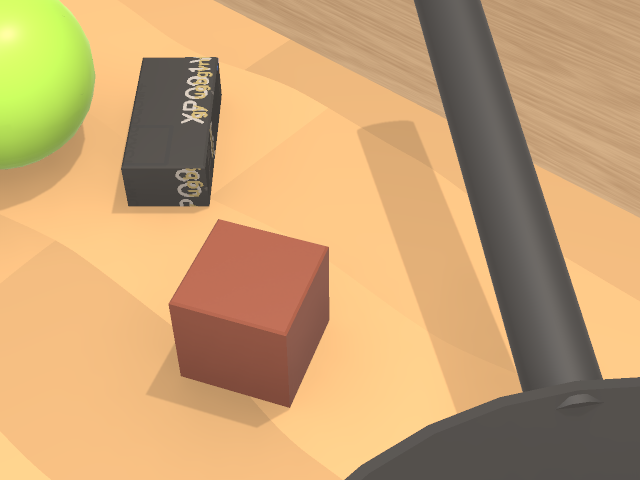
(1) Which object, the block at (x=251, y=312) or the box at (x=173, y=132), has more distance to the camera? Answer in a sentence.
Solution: I think the box.
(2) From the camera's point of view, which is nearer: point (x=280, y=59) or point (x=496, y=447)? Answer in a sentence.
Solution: Point (x=496, y=447) sits closer.
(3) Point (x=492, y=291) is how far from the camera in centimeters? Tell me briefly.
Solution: Depth: 36.8 cm.
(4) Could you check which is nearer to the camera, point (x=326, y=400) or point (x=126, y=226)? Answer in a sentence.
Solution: Point (x=326, y=400) is closest.
